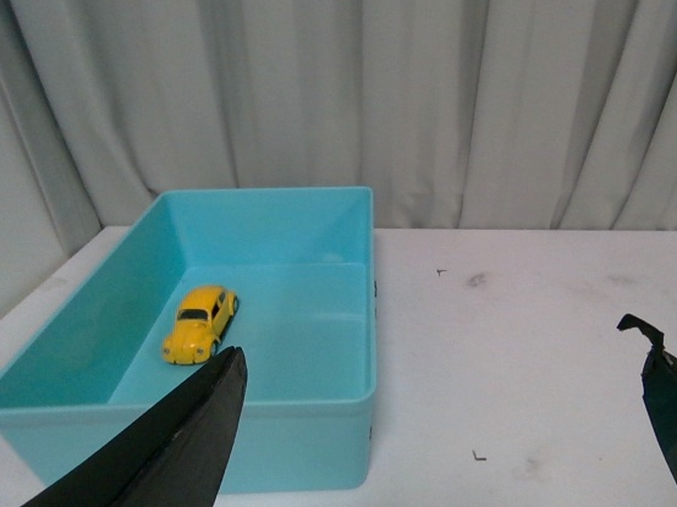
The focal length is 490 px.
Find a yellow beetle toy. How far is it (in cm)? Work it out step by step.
Location: (202, 323)
Edge pixels: (182, 365), (217, 284)
Span in the image = √((217 - 182)² + (365 - 284)²) = 88 px
Actual span ≈ 8.4 cm
Distance = focal length · actual span / span in the image = 490 · 8.4 / 88 = 46.8 cm
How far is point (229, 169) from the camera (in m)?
0.612
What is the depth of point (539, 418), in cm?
40.8
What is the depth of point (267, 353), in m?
0.464
